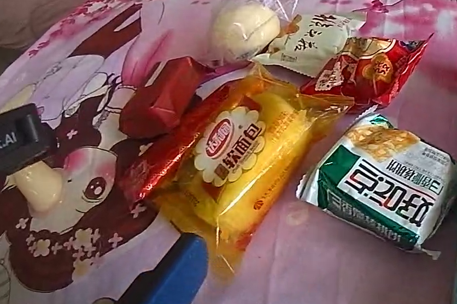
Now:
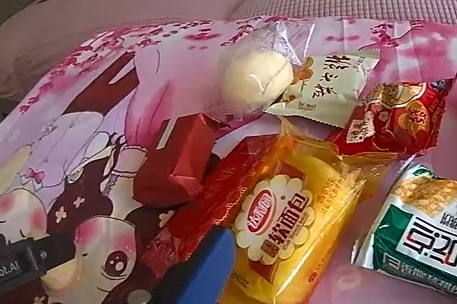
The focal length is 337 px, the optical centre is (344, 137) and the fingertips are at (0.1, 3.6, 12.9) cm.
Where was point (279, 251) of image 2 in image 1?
[229, 174]
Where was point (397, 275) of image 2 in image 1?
[341, 216]
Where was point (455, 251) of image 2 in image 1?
[396, 197]
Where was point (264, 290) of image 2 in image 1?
[211, 211]
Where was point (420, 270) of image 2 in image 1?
[359, 211]
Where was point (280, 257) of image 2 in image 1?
[229, 180]
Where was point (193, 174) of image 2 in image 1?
[172, 108]
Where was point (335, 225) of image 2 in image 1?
[284, 157]
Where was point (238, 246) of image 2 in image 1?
[195, 169]
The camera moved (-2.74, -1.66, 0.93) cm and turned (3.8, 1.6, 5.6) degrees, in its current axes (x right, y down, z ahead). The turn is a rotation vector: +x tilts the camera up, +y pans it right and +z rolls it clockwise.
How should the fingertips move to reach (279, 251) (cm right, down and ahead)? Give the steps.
Match in image 1: (229, 174)
Lens distortion: small
With the camera's turn undone = (229, 174) rotated by (-3.8, -1.6, -5.6) degrees = (222, 209)
Parallax in x = 222 - 279 = -57 px
Pixels from centre = 222 - 344 = -122 px
Depth = (focal length · move right - pixels from centre · move ahead) / parallax = (337 · (-2.74) - (-122) · 0.93) / (-57) = (-923.38 - (-113.46)) / (-57) = -809.92 / (-57) = 14.2 cm
Right of the camera ≈ -2.9 cm
Down from the camera ≈ 5.1 cm
From the fingertips = (right, down, depth) - fingertips = (-2.9, 5.1, 14.2) - (0.1, 3.6, 12.9) = (-3.0, 1.5, 1.3) cm
Would closing now pinch that exact spot? maybe
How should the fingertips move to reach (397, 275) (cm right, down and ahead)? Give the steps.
Match in image 1: (341, 216)
Lens distortion: large, but it mostly cancels out here
With the camera's turn undone = (341, 216) rotated by (-3.8, -1.6, -5.6) degrees = (340, 240)
Parallax in x = 340 - 397 = -57 px
Pixels from centre = 340 - 344 = -4 px
Depth = (focal length · move right - pixels from centre · move ahead) / parallax = (337 · (-2.74) - (-4) · 0.93) / (-57) = (-923.38 - (-3.72)) / (-57) = -919.66 / (-57) = 16.1 cm
Right of the camera ≈ 2.7 cm
Down from the camera ≈ 7.1 cm
From the fingertips = (right, down, depth) - fingertips = (2.7, 7.1, 16.1) - (0.1, 3.6, 12.9) = (2.6, 3.5, 3.2) cm
Would closing now pinch that exact spot? no
